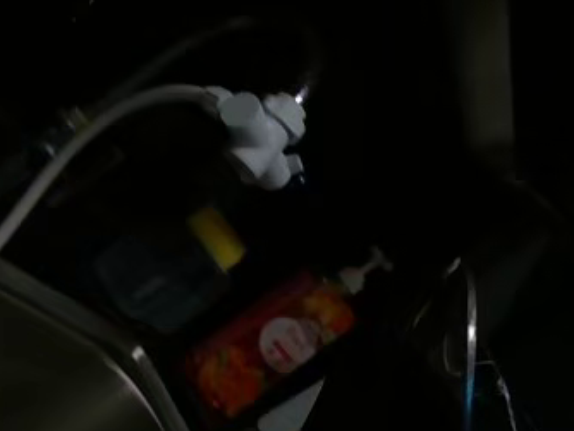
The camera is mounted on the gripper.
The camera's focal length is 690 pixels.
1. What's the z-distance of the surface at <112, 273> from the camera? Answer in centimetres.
75.3 cm
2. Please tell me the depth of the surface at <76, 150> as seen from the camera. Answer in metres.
0.538 m
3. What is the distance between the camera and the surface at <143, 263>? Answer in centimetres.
76.3 cm
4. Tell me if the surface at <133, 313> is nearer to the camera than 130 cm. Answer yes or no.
Yes
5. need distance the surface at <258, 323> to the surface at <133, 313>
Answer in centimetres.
14.1 cm
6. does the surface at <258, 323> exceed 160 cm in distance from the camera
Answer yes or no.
No
